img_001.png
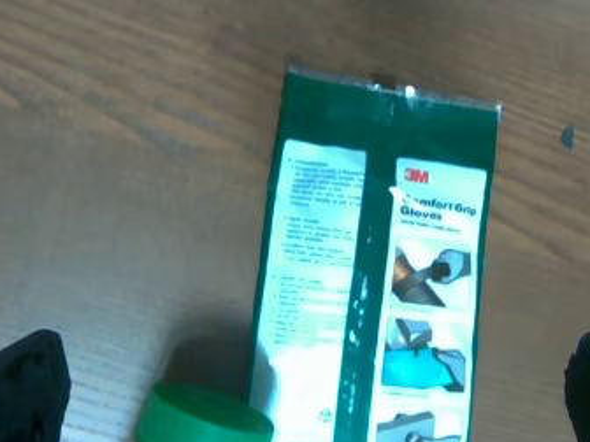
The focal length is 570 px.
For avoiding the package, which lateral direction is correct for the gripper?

left

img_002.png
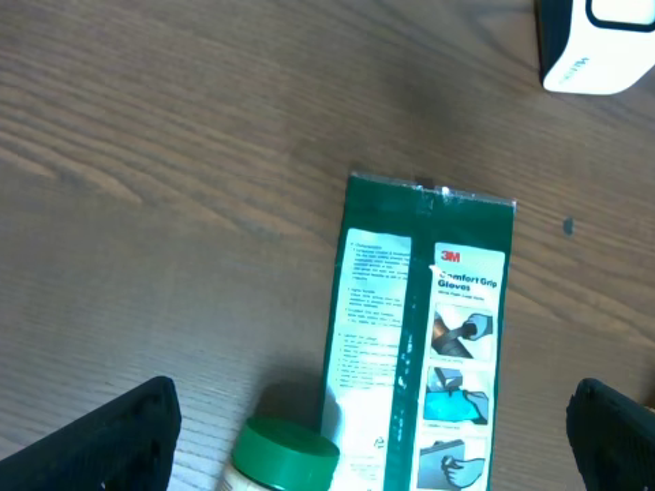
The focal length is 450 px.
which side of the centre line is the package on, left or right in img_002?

right

